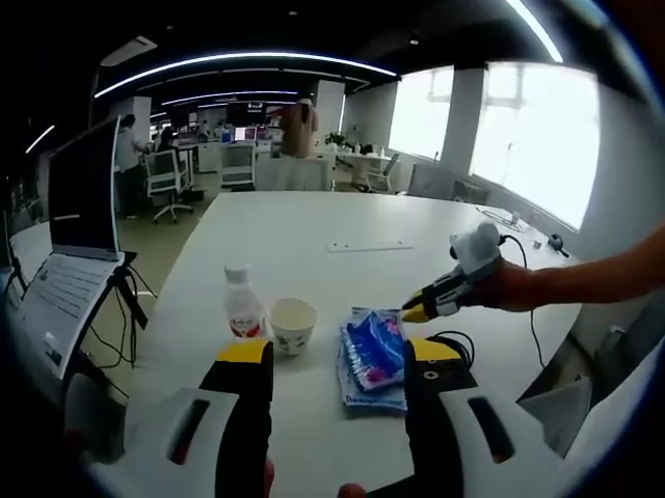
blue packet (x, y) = (372,353)
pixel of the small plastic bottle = (242,303)
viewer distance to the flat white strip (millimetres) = 695
